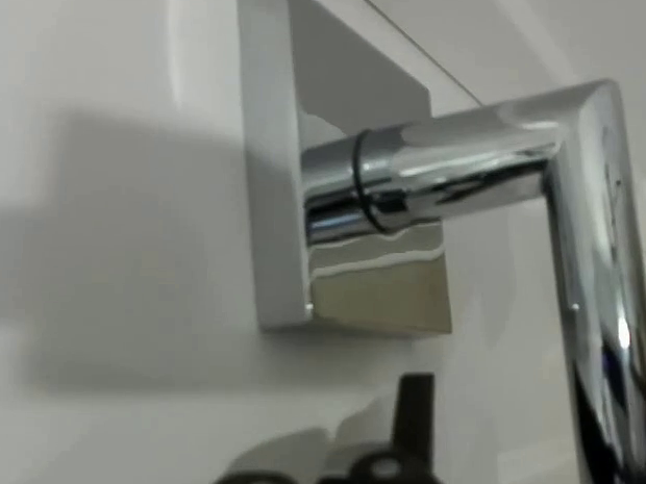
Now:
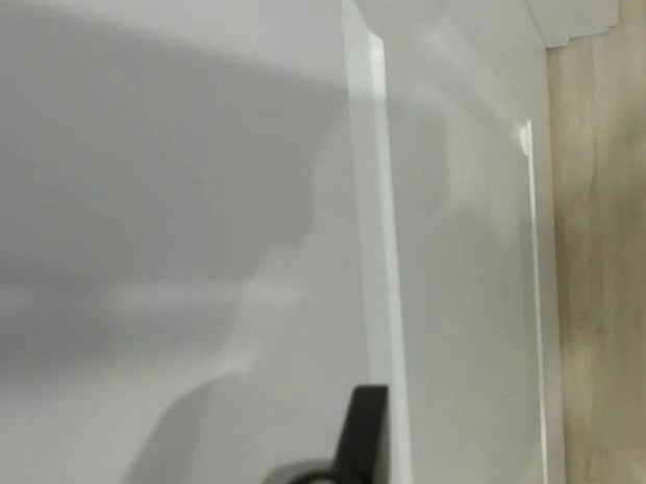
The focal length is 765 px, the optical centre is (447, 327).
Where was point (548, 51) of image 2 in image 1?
out of view
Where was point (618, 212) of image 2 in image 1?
out of view
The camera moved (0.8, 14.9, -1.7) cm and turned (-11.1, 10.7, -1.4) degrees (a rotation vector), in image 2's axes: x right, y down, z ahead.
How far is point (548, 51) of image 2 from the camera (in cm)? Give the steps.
In image 1: out of view, so can't triangulate
Estimated depth ~ 106.4 cm
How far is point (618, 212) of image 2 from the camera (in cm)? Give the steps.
In image 1: out of view, so can't triangulate
Estimated depth ~ 106.3 cm
